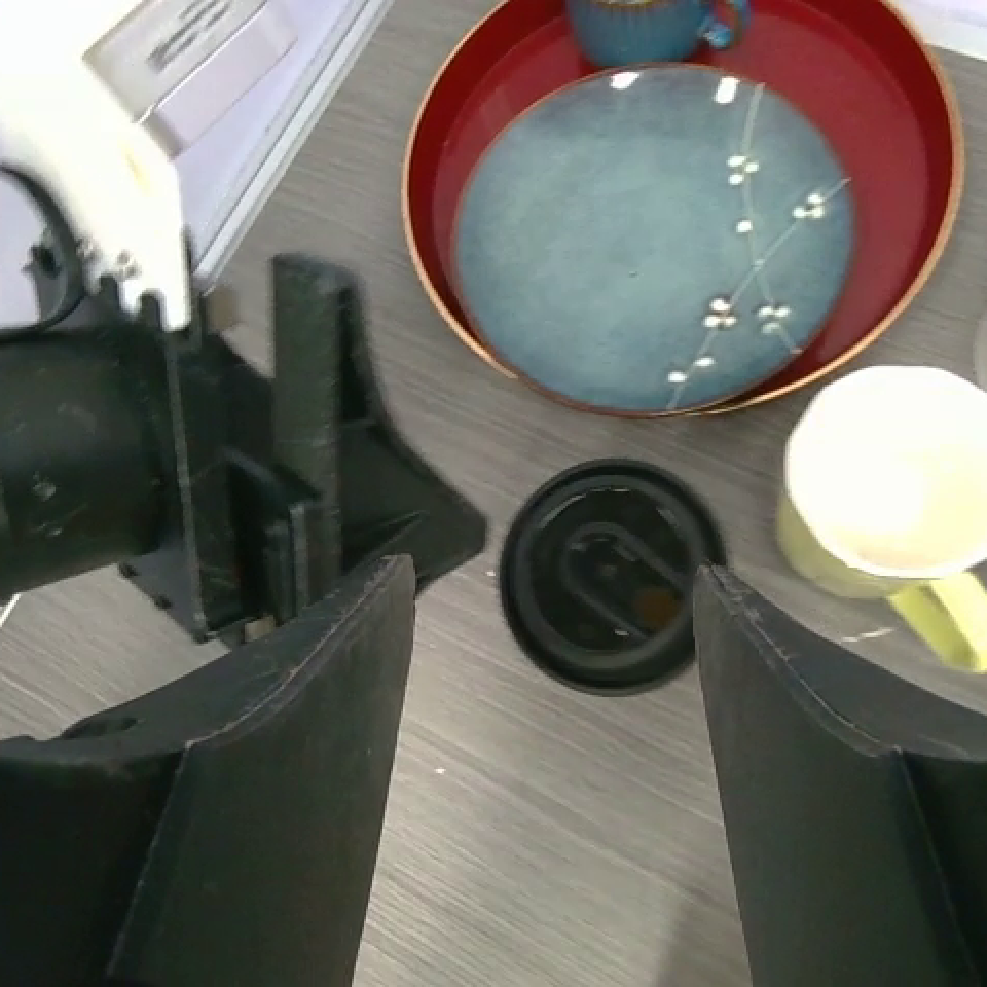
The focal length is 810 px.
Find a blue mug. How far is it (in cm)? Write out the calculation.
Pixel: (617, 31)
Endpoints: (574, 33), (741, 33)
Size in the image = 741 − 574 = 167 px
True size ≈ 9.4 cm
Depth = focal length × true size / size in the image = 810 × 9.4 / 167 = 45.6 cm
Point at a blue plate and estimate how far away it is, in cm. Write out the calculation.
Pixel: (654, 225)
Endpoints: (455, 240), (852, 240)
Size in the image = 852 − 455 = 397 px
True size ≈ 20.8 cm
Depth = focal length × true size / size in the image = 810 × 20.8 / 397 = 42.4 cm
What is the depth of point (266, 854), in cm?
7.7
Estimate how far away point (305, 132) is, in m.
0.52
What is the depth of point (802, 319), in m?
0.40
